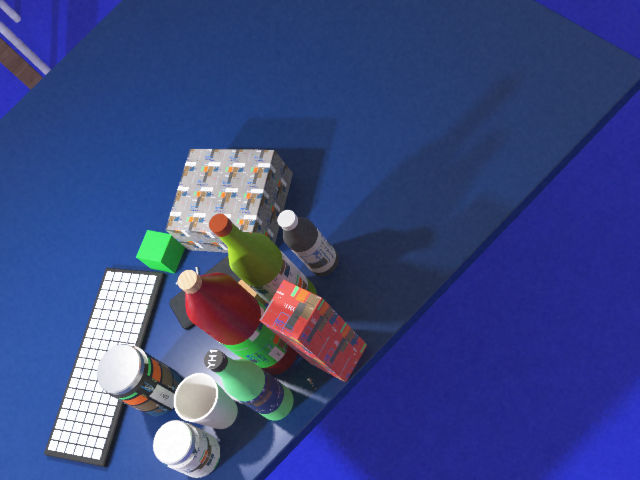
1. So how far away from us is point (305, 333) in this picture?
1.3 m.
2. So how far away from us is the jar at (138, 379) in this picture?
1.5 m.
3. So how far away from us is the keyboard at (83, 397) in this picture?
1.6 m.
